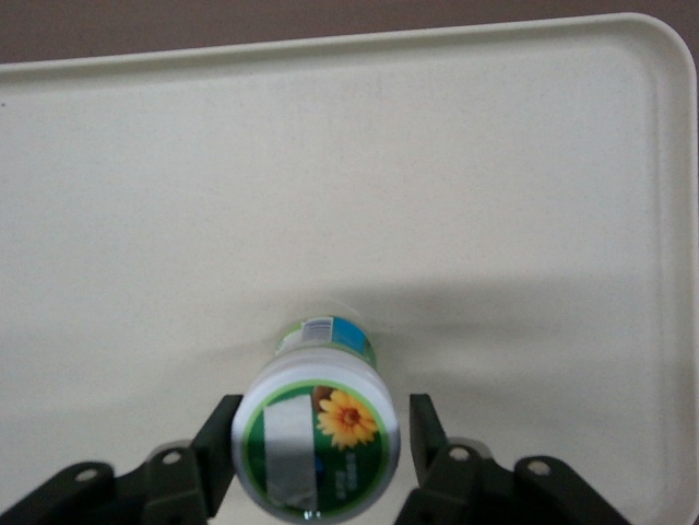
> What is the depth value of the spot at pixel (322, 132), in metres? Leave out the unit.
0.206
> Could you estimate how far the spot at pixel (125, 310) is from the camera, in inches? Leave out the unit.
8.3
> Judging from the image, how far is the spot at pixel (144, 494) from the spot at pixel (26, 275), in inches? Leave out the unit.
6.7
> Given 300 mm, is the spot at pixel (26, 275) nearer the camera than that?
yes
